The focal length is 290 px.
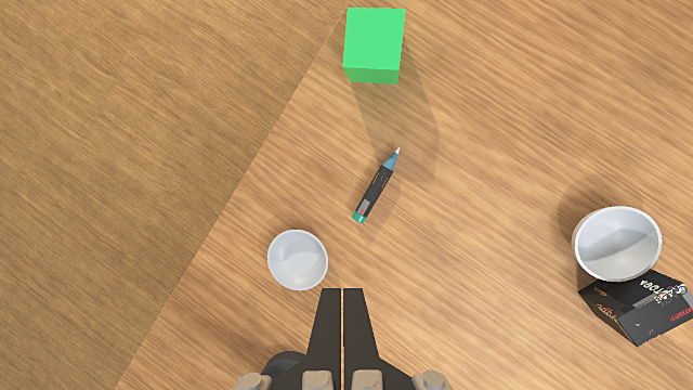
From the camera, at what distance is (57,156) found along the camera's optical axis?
4.154 ft

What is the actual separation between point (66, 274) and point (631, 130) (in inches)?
75.76

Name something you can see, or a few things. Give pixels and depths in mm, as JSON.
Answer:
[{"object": "marker", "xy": [375, 189], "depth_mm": 345}, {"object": "bowl", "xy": [297, 259], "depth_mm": 384}, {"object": "box", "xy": [640, 304], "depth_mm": 279}, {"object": "cube", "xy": [374, 44], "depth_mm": 289}]

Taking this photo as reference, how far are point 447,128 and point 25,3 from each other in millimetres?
1810

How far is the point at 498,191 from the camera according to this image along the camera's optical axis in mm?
342

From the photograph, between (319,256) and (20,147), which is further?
(20,147)

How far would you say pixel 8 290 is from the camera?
1.395 m

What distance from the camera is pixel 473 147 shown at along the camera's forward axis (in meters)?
0.340

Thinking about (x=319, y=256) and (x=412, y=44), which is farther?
(x=319, y=256)

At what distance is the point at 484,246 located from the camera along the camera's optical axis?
1.154ft

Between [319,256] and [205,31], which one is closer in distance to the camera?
[319,256]

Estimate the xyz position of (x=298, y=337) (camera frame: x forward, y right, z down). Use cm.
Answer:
(40.2, -6.6, 19.5)

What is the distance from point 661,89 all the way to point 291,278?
1.516ft

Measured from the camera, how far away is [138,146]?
120.5cm

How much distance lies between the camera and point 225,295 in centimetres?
41.0

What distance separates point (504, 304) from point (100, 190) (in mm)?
1541

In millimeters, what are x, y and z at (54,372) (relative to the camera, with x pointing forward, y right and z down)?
(1413, -1401, 850)

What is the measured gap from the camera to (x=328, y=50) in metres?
0.351
